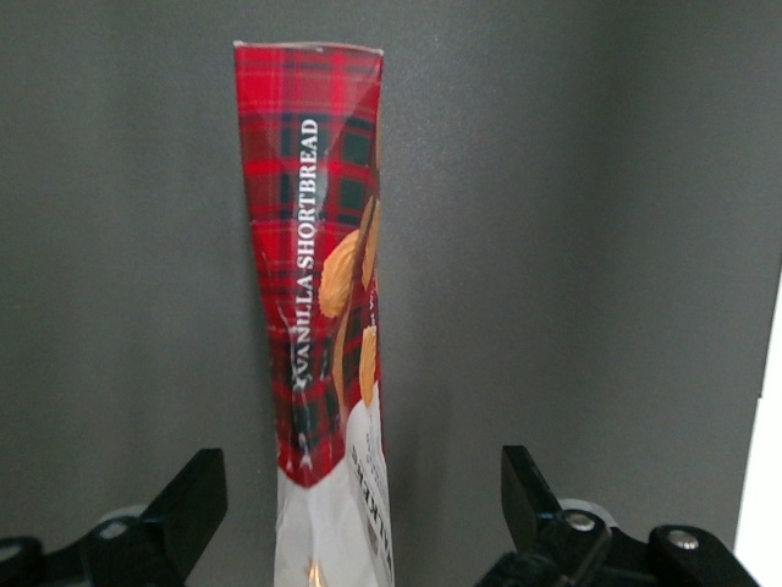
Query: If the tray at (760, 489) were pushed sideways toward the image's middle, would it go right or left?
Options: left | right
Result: left
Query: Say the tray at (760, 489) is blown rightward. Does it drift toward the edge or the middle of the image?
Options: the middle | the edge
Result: the edge
